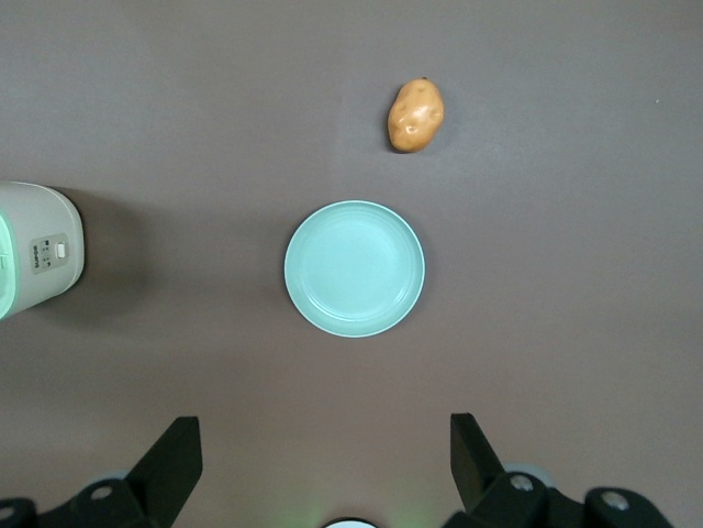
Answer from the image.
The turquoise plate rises 2.0 cm from the table.
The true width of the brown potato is 6.5 cm.
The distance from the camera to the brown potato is 52.9 cm.
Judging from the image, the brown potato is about 9.2 cm long.
